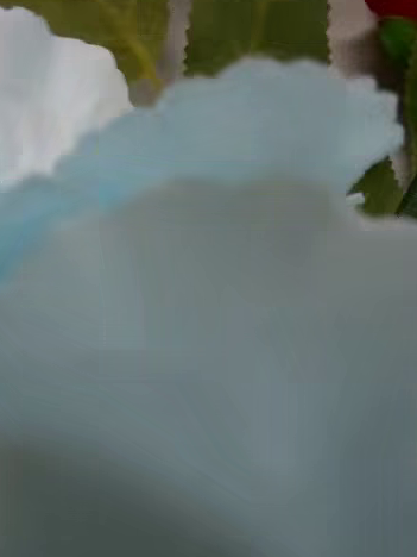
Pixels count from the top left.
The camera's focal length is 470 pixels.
Q1. How far away from the viewer does the spot at 360,58 sit? In inches, please. Tell me briefly.
A1. It's roughly 5.8in from the lens.

Q2. Is the spot at 334,38 at less than 8in from the camera?
A2. yes

Q3. In this photo, does the spot at 291,48 lie less than 3in from the point the shot was taken from?
A3. no

Q4. Please identify which of the spot at 332,27 and the spot at 414,54 is nearest the camera. Tell me briefly.
A4. That would be the spot at 414,54.

Q5. The spot at 152,1 — depth? In inches, please. Tell me briefly.
A5. It's roughly 4.4in from the lens.

Q6. Distance between the spot at 152,1 and the spot at 414,54 please
In inches, please. Tell me briefly.
A6. About 2.7in, straight-line.

Q7. Need depth of the spot at 234,42 from the camera. In inches, please. Tell me briefly.
A7. 4.1in.

